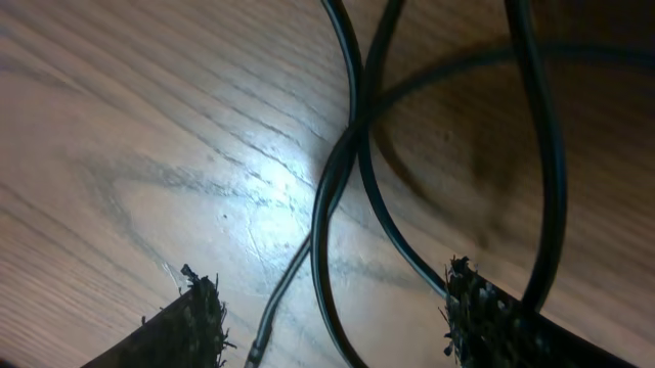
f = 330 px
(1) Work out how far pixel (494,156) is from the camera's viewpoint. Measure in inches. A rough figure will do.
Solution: 5
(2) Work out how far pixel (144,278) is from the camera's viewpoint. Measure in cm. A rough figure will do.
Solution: 17
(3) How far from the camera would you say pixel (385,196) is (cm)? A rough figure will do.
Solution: 14
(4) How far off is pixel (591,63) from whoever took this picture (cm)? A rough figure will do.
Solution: 11
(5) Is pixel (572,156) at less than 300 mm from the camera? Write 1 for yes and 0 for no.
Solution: 1
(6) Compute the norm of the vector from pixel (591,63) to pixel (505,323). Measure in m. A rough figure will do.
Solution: 0.10
